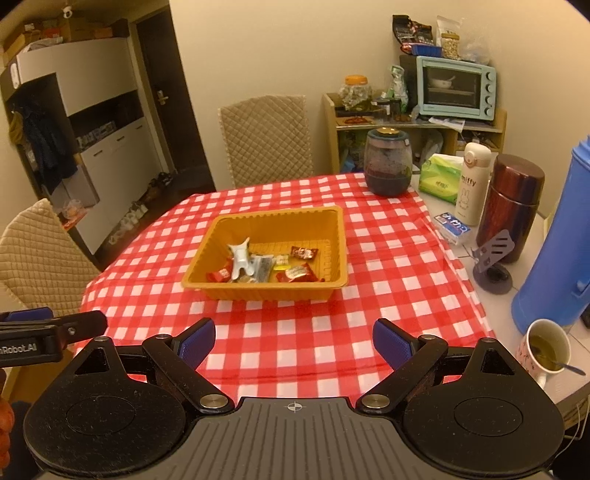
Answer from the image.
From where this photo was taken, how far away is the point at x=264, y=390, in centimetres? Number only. 34.2
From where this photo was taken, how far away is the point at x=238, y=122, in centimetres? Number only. 120.0
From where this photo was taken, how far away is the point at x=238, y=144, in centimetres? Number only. 126.0
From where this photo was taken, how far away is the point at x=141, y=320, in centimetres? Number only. 46.5
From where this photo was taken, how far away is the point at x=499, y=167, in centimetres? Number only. 38.1
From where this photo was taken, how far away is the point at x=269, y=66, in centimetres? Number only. 120.5
